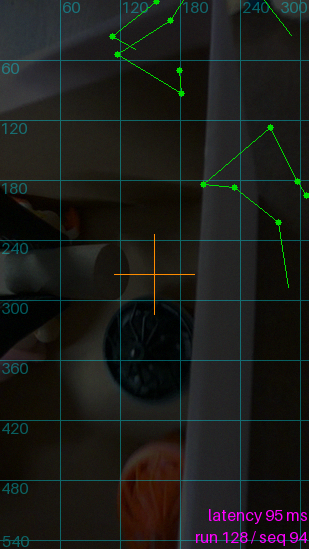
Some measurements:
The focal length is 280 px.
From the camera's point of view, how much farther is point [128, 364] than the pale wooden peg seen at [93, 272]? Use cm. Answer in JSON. {"estimate_cm": 6.1}
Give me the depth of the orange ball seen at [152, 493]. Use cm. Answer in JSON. {"estimate_cm": 11.9}
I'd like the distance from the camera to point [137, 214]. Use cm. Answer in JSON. {"estimate_cm": 17.7}
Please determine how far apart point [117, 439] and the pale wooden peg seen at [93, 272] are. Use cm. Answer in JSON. {"estimate_cm": 12.3}
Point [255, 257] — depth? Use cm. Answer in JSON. {"estimate_cm": 14.3}
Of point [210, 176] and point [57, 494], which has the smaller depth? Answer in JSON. {"estimate": "point [210, 176]"}
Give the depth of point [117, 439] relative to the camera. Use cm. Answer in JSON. {"estimate_cm": 15.8}
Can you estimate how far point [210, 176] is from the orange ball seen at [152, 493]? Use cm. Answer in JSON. {"estimate_cm": 13.1}
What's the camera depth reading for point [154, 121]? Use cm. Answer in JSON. {"estimate_cm": 9.7}
